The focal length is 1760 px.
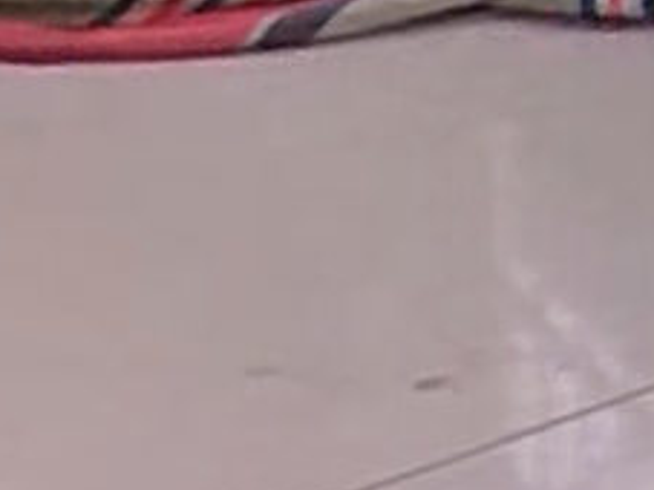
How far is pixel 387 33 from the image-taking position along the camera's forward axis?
1.03m

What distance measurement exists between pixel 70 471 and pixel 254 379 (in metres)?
0.09

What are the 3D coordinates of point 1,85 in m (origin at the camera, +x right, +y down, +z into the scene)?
(-0.192, -0.095, 1.038)

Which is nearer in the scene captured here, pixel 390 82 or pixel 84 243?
pixel 84 243

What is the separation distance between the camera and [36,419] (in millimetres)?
780

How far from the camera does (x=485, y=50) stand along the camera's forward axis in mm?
1027

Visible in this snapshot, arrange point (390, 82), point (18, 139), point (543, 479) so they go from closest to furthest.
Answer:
1. point (543, 479)
2. point (18, 139)
3. point (390, 82)

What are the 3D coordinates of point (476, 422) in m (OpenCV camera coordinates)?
(0.063, 0.074, 0.742)

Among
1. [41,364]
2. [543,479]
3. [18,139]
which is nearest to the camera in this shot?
[543,479]

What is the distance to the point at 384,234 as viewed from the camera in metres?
0.81

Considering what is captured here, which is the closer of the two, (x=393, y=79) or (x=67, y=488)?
(x=67, y=488)

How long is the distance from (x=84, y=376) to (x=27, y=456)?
4.5cm

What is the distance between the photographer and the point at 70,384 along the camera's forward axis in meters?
0.79

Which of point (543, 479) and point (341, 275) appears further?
point (341, 275)

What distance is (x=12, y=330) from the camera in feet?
2.65

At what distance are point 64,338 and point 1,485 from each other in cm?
7.8

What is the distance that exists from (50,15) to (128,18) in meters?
0.05

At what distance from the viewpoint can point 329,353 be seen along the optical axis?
0.78m

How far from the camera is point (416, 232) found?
0.81 meters

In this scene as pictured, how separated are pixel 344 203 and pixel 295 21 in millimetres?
248

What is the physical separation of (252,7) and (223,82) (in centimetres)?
5.0

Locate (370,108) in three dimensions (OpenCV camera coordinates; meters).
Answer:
(0.024, -0.075, 0.964)

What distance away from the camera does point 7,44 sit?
1039 mm
